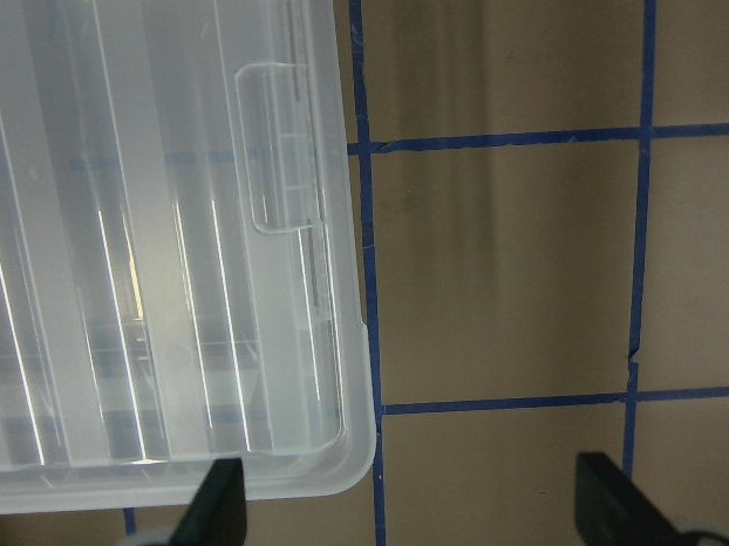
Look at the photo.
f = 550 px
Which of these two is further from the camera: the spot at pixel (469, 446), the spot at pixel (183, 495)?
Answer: The spot at pixel (469, 446), by depth.
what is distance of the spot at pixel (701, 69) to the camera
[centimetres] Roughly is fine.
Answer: Roughly 45cm from the viewpoint.
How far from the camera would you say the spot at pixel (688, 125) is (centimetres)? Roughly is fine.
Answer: Looks like 46cm.
